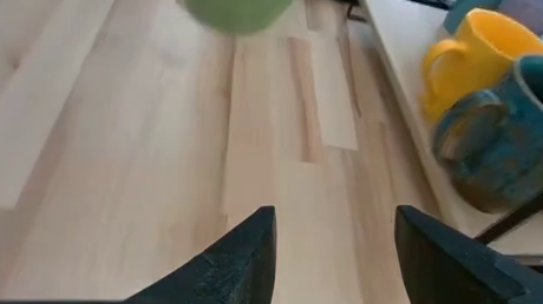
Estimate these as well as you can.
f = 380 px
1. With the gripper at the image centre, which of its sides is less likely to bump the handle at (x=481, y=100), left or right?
left
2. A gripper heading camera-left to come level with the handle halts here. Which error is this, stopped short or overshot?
overshot
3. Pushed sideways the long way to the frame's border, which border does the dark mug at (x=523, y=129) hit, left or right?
left
